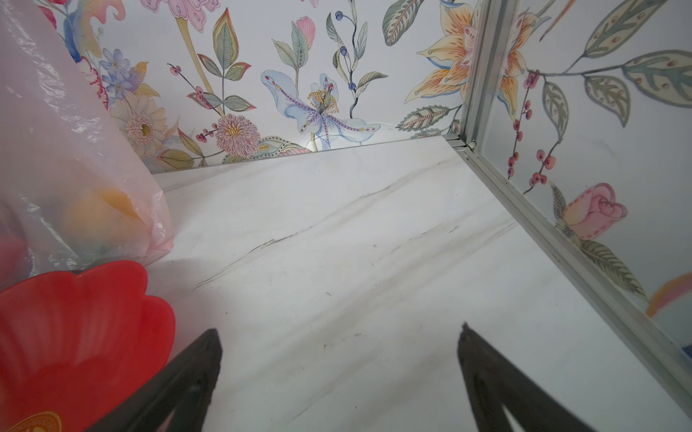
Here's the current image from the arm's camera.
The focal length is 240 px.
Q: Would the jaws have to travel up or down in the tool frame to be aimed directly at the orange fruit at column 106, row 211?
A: down
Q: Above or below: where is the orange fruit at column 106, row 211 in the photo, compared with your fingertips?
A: above
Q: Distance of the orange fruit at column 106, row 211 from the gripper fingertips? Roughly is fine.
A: 34cm
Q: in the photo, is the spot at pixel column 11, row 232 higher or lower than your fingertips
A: higher
